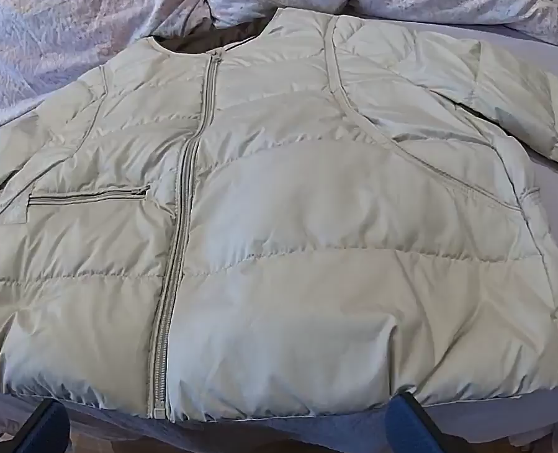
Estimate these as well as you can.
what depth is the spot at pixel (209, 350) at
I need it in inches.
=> Approximately 10.5 inches.
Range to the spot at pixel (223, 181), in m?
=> Approximately 0.359 metres.
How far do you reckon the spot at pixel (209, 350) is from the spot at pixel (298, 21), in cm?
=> Approximately 49.6 centimetres.
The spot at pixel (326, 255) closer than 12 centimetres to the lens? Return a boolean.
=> False
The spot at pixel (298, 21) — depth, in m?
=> Approximately 0.533 metres.
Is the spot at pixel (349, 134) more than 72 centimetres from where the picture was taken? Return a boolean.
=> False
